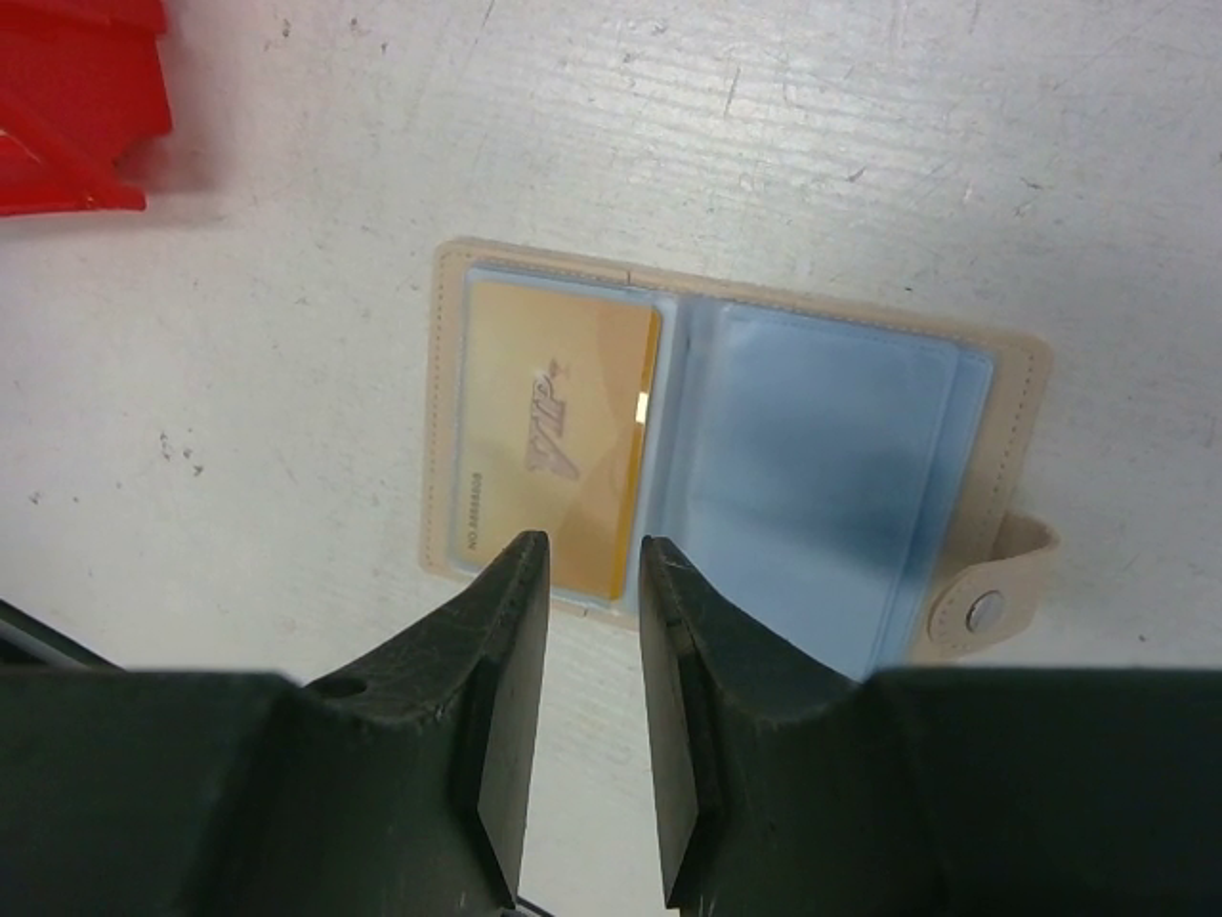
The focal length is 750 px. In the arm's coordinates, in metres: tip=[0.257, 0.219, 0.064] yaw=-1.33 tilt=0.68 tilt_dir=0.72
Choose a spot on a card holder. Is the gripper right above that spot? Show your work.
Card holder: pixel (825, 449)
Going straight down, the gripper lands at: (675, 467)
Error right in the picture: about 0.038 m
Error up in the picture: about 0.009 m
Picture right, in the arm's axes = (cos(yaw), sin(yaw)) = (cos(-1.33), sin(-1.33)) = (0.238, -0.971)
Picture up, in the arm's axes = (-sin(yaw), cos(yaw)) = (0.971, 0.238)
Move = error right * picture right + error up * picture up = 0.038 * (0.238, -0.971) + 0.009 * (0.971, 0.238) = (0.018, -0.035) m
Goal = tip + move = (0.257, 0.219) + (0.018, -0.035) = (0.275, 0.184) m
Distance to move = sqrt(0.018^2 + (-0.035)^2) = 0.039 m
Lined up (within 0.02 m)? 0.039 >= 0.02, so no
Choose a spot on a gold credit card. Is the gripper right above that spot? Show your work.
Gold credit card: pixel (558, 367)
Going straight down, the gripper lands at: (675, 467)
Error right in the picture: about -0.034 m
Error up in the picture: about 0.025 m
Picture right, in the arm's axes = (cos(yaw), sin(yaw)) = (cos(-1.33), sin(-1.33)) = (0.238, -0.971)
Picture up, in the arm's axes = (-sin(yaw), cos(yaw)) = (0.971, 0.238)
Move = error right * picture right + error up * picture up = -0.034 * (0.238, -0.971) + 0.025 * (0.971, 0.238) = (0.016, 0.039) m
Goal = tip + move = (0.257, 0.219) + (0.016, 0.039) = (0.273, 0.258) m
Distance to move = sqrt(0.016^2 + 0.039^2) = 0.042 m
Lined up (within 0.02 m)? 0.042 >= 0.02, so no
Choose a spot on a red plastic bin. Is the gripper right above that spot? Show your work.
Red plastic bin: pixel (83, 86)
Going straight down, the gripper lands at: (675, 467)
Error right in the picture: about -0.170 m
Error up in the picture: about 0.101 m
Picture right, in the arm's axes = (cos(yaw), sin(yaw)) = (cos(-1.33), sin(-1.33)) = (0.238, -0.971)
Picture up, in the arm's axes = (-sin(yaw), cos(yaw)) = (0.971, 0.238)
Move = error right * picture right + error up * picture up = -0.170 * (0.238, -0.971) + 0.101 * (0.971, 0.238) = (0.058, 0.189) m
Goal = tip + move = (0.257, 0.219) + (0.058, 0.189) = (0.315, 0.408) m
Distance to move = sqrt(0.058^2 + 0.189^2) = 0.198 m
Lined up (within 0.02 m)? 0.198 >= 0.02, so no
